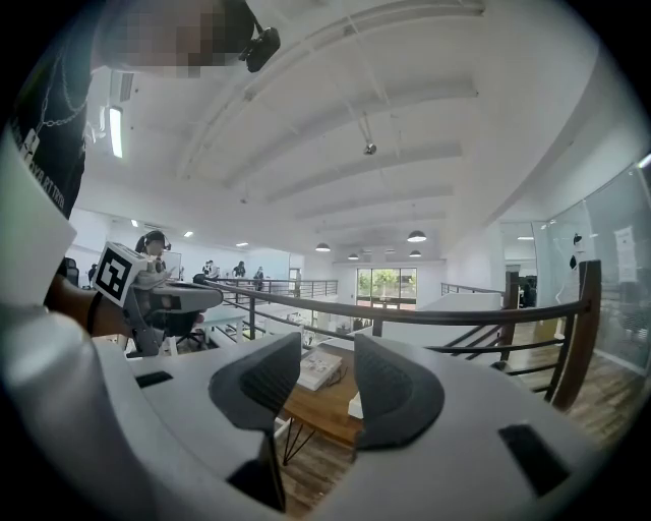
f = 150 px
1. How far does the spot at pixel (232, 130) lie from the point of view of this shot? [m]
2.14m
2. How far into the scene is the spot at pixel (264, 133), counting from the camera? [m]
2.39m
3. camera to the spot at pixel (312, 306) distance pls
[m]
1.24m
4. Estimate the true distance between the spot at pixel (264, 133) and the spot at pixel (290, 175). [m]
1.57m
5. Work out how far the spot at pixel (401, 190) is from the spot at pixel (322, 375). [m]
5.01m
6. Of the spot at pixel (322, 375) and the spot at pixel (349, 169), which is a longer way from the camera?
The spot at pixel (349, 169)
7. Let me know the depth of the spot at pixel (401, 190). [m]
4.22m
